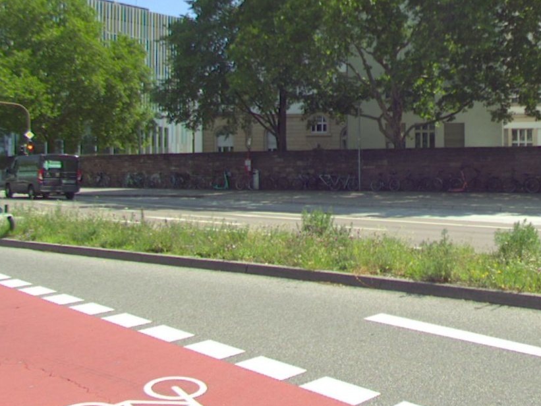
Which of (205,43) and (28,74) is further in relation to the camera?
(28,74)

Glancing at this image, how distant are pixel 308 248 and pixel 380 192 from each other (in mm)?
26457

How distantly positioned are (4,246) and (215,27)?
30.9 metres

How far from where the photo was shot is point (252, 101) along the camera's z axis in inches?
1492

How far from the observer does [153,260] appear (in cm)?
956

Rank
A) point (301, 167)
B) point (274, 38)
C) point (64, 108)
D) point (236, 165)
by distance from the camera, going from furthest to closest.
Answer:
point (64, 108) → point (236, 165) → point (301, 167) → point (274, 38)

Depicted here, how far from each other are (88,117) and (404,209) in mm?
41567

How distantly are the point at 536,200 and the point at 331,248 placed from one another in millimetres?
18314

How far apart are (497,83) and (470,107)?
11.1 feet

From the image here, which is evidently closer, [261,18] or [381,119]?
[261,18]

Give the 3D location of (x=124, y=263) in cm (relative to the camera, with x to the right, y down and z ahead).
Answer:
(-199, 80, 979)

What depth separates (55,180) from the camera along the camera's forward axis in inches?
1353

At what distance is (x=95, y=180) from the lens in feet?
161

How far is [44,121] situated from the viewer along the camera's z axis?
5774 centimetres

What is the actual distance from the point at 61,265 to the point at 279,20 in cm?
2498

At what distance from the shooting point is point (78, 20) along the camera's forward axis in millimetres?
56486

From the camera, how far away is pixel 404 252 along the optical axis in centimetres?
795

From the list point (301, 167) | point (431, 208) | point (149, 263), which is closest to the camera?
point (149, 263)

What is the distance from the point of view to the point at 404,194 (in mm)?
32258

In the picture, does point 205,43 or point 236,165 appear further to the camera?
point 236,165

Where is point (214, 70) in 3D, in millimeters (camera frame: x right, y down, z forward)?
(-2975, -7030, 36487)

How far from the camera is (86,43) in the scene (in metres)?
52.0

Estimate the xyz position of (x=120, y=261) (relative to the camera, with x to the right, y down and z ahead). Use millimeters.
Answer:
(-2089, 801, 10024)
